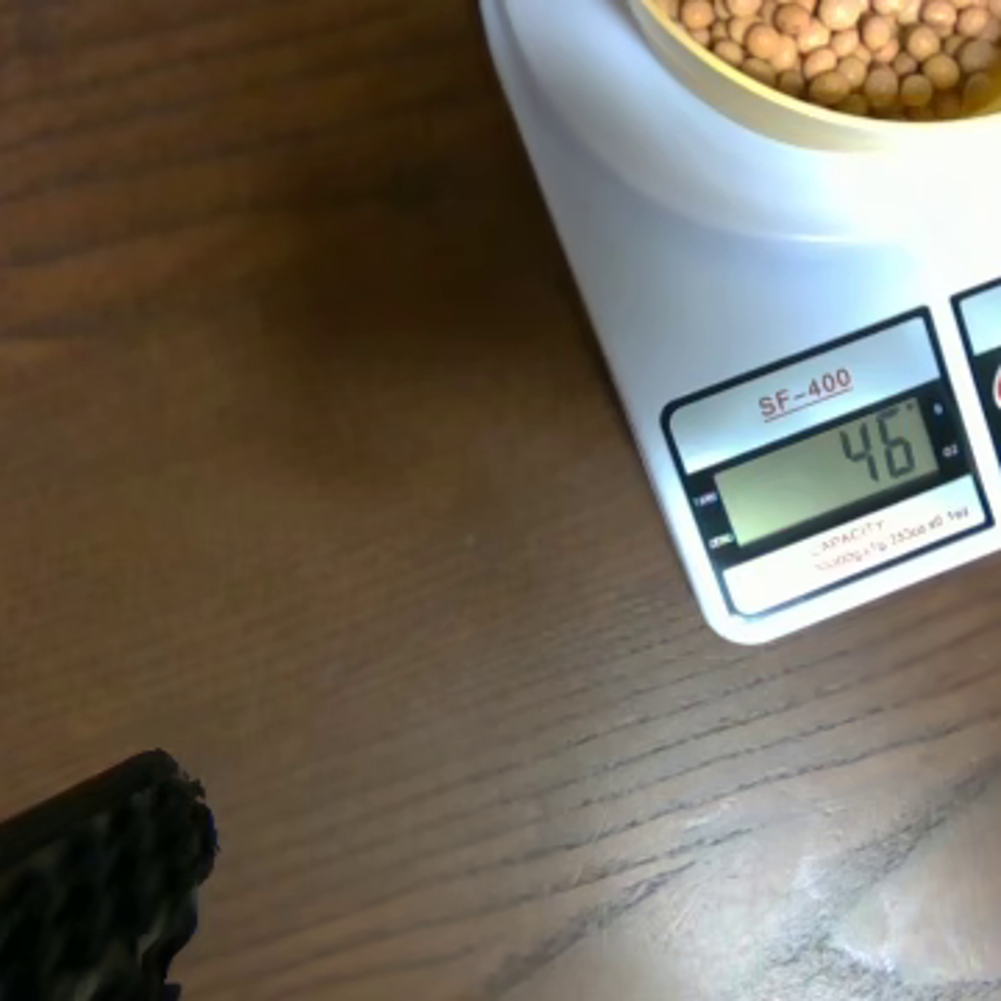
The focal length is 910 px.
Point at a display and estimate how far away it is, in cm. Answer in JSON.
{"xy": [857, 460], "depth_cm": 21.2}
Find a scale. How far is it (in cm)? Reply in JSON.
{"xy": [930, 335], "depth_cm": 21.0}
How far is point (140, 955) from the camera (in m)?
0.09
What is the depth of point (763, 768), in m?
0.23
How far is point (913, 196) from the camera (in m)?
0.20
